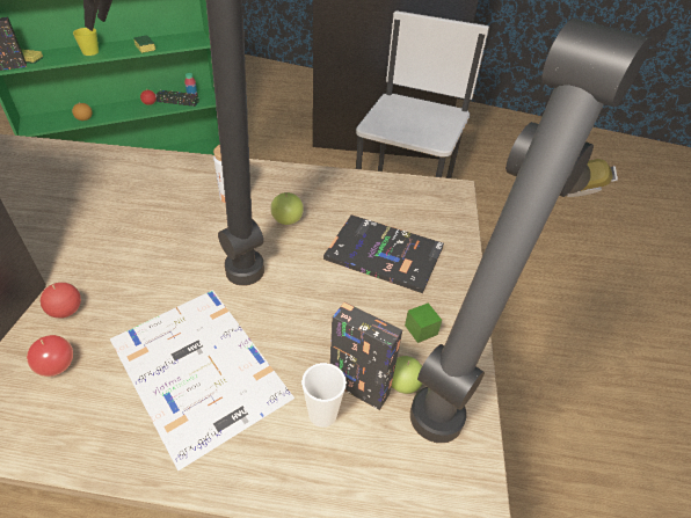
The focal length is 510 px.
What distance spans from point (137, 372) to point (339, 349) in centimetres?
36.4

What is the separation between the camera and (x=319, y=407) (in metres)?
0.761

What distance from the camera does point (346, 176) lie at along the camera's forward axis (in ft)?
4.308

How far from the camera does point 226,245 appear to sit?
3.167 feet

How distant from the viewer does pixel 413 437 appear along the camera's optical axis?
0.816 metres

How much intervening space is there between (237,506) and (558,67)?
68.7cm

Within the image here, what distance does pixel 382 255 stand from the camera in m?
1.090

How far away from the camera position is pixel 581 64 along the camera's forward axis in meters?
0.488

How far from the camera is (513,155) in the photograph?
59.9 centimetres

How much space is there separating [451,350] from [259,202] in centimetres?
68.0

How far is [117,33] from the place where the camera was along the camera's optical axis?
80.59 inches

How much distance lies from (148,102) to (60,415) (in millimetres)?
1725

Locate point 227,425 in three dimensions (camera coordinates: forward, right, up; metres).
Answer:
(0.810, -0.189, -0.268)

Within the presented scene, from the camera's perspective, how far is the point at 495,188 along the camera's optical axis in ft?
9.173

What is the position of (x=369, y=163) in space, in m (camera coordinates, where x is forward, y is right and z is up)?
(2.912, 0.135, 0.543)

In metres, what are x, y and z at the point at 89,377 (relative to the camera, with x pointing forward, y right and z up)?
(0.858, -0.441, -0.204)

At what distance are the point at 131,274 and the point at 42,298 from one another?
17.5 centimetres
